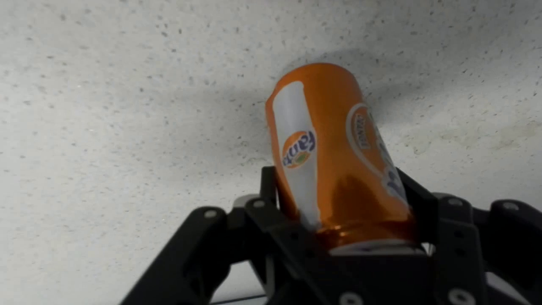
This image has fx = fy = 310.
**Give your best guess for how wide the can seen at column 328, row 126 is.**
about 2.1 inches

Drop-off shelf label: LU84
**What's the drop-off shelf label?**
The drop-off shelf label is LU84.

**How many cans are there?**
Just one.

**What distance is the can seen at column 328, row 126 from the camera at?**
about 5.6 inches

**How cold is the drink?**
Can't tell from the photo.

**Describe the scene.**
A black gripper is around an orange Fanta can with a pale stripe and logos on its side. Behind it is a light, speckled surface with a soft shadow and a faint stain on the right.

